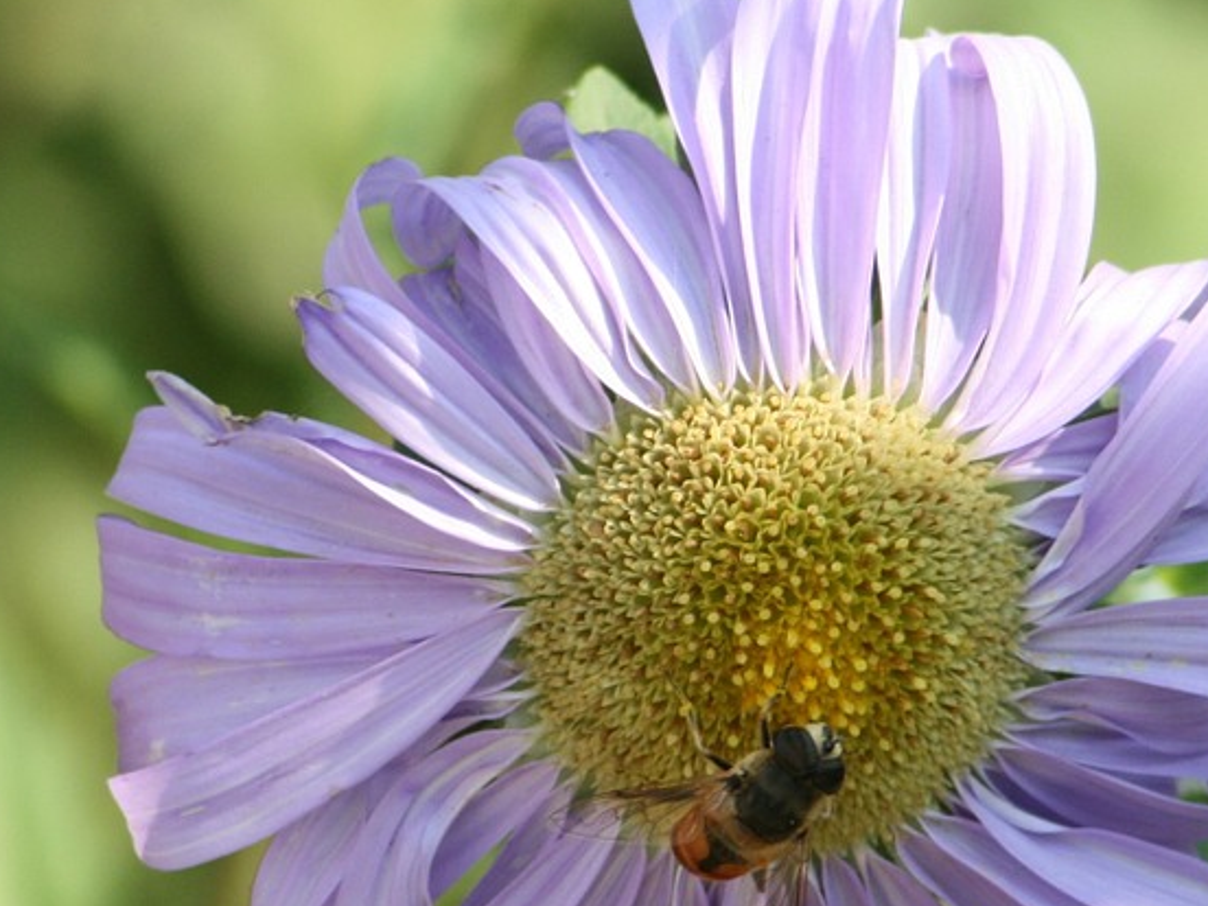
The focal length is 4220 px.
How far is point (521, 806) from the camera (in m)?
0.245
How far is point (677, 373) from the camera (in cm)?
24.7
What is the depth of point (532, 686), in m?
0.248
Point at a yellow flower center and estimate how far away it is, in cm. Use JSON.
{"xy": [780, 596], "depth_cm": 24.7}
